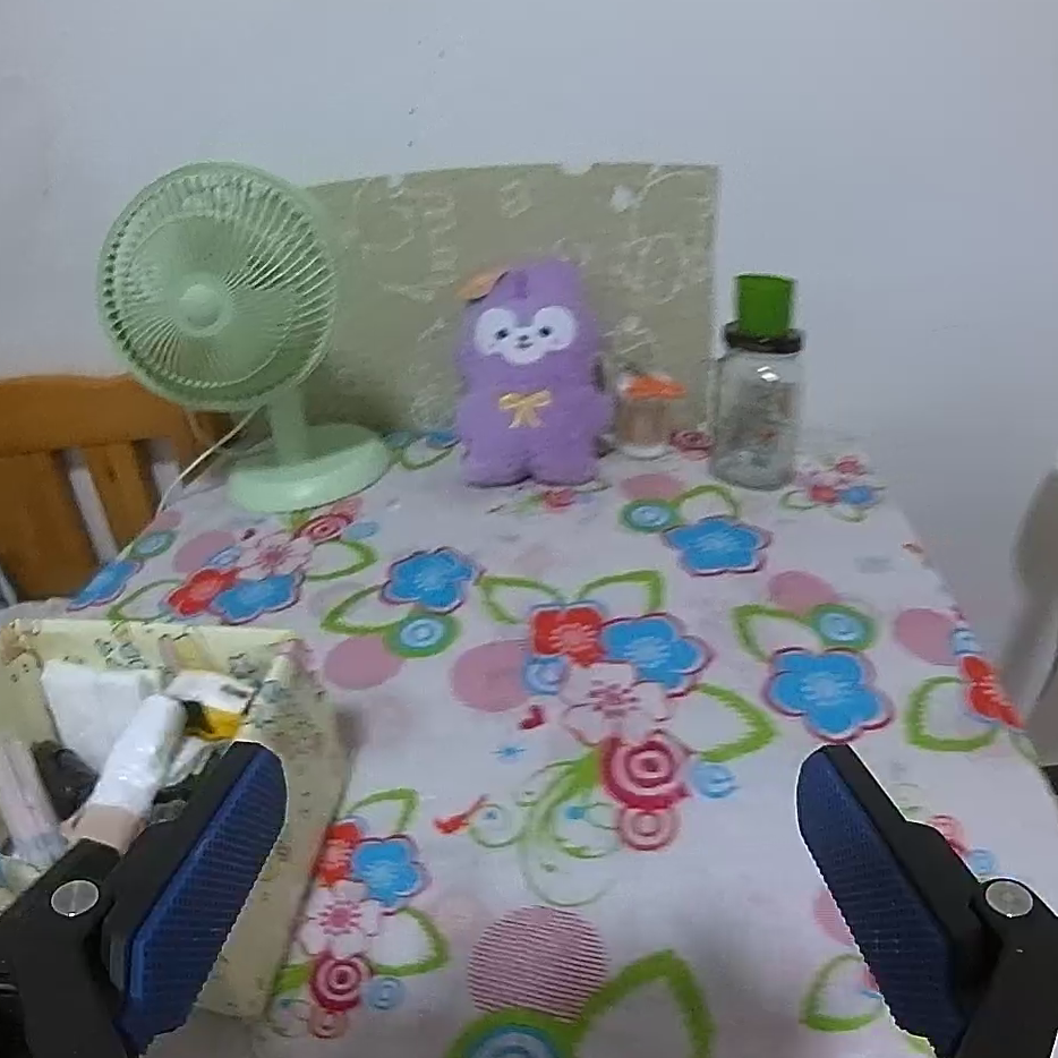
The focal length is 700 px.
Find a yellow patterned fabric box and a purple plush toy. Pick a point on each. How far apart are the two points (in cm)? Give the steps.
Yellow patterned fabric box: at (274, 726), depth ≈ 26.8 cm
Purple plush toy: at (535, 381), depth ≈ 60.2 cm
Offset across the image ≈ 25.0 cm
Depth offset = 60.2 − 26.8 = 33.4 cm
Straight-line distance = √(offset across the image² + depth offset²) = √(25.0² + 33.4²) = 41.7 cm
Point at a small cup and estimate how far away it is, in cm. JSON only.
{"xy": [645, 415], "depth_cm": 64.5}
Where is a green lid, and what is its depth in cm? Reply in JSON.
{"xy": [765, 306], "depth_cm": 53.0}
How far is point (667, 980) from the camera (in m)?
0.249
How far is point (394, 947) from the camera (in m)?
0.268
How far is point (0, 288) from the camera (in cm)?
68.1
